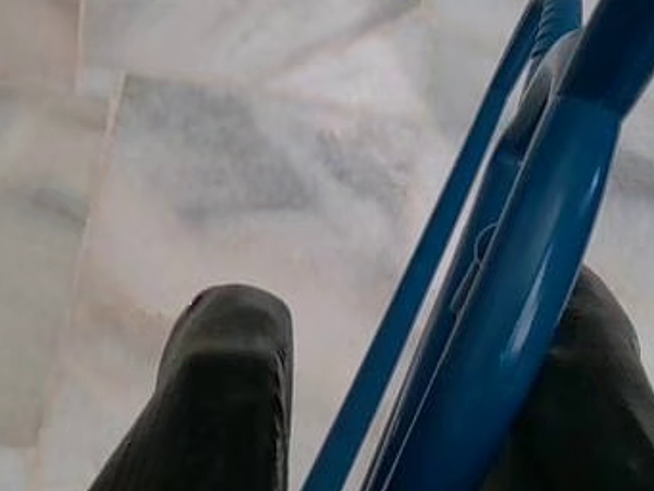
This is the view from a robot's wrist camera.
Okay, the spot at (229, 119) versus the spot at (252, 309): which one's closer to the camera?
spot at (252, 309)
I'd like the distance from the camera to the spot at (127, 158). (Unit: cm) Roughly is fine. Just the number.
67
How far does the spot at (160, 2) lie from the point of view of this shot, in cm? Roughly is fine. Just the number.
69
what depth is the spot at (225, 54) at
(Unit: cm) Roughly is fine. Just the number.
69
